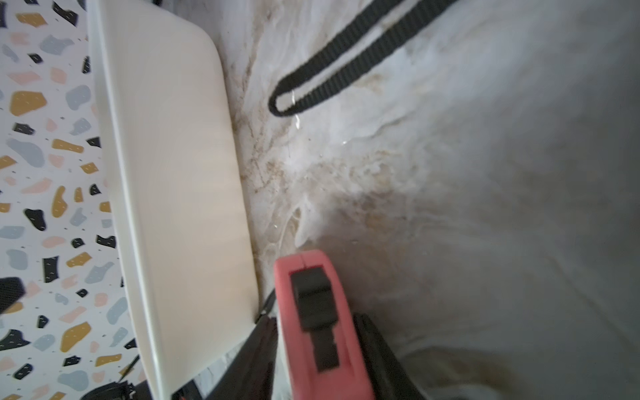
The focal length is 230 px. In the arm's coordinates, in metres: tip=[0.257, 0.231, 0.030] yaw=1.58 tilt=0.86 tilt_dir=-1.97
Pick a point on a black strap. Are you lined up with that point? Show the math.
Black strap: at (327, 92)
Spot straight below the gripper: (342, 309)
Error right in the picture ≈ -0.007 m
Error up in the picture ≈ 0.091 m
Picture right, in the arm's axes = (cos(yaw), sin(yaw)) = (cos(1.58), sin(1.58)) = (-0.009, 1.000)
Picture up, in the arm's axes = (-sin(yaw), cos(yaw)) = (-1.000, -0.009)
Move = error right × picture right + error up × picture up = -0.007 × (-0.009, 1.000) + 0.091 × (-1.000, -0.009) = (-0.091, -0.008) m
Goal = tip + move = (0.257, 0.231) + (-0.091, -0.008) = (0.166, 0.223) m
Length of the move = √((-0.091)² + (-0.008)²) = 0.091 m
Lined up (within 0.02 m)? 0.091 ≥ 0.02, so no
